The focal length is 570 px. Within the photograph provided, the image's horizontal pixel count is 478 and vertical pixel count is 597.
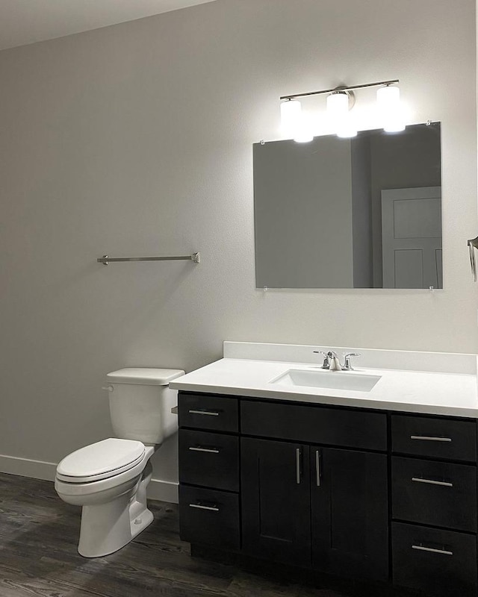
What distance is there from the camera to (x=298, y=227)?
276 cm

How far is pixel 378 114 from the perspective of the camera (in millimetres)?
2529

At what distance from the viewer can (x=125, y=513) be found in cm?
269

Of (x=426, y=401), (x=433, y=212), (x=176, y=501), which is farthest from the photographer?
(x=176, y=501)

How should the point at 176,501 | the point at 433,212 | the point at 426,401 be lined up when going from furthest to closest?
1. the point at 176,501
2. the point at 433,212
3. the point at 426,401

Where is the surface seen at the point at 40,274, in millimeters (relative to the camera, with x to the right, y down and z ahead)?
(-1210, -144, 3451)

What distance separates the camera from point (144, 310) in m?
3.18

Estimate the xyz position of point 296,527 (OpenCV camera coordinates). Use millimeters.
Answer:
(225, 901, 2225)

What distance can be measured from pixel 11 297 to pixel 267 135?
1.92m

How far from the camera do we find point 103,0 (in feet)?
9.34

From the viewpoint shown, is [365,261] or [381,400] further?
[365,261]

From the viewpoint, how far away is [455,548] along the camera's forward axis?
6.50 feet

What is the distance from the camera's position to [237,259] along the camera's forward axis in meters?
2.92

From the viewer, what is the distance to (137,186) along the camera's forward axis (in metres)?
3.15

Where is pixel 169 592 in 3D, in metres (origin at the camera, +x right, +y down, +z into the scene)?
(-0.28, 1.19, 2.29)

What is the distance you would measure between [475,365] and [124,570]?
1761 millimetres

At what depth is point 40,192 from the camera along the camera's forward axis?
341 centimetres

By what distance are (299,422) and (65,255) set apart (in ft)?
6.16

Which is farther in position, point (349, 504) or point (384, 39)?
point (384, 39)

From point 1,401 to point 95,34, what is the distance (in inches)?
91.3

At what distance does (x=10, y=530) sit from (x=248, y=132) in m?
2.34

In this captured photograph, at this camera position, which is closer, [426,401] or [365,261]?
[426,401]

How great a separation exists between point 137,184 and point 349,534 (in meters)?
2.08
